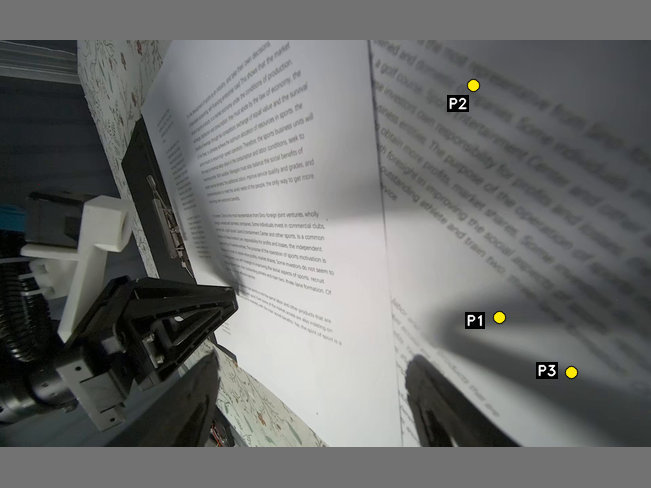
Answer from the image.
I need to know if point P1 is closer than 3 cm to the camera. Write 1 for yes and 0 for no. 0
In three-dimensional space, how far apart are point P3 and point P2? 8.9 cm
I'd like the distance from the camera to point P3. 7.2 cm
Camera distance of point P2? 6.9 cm
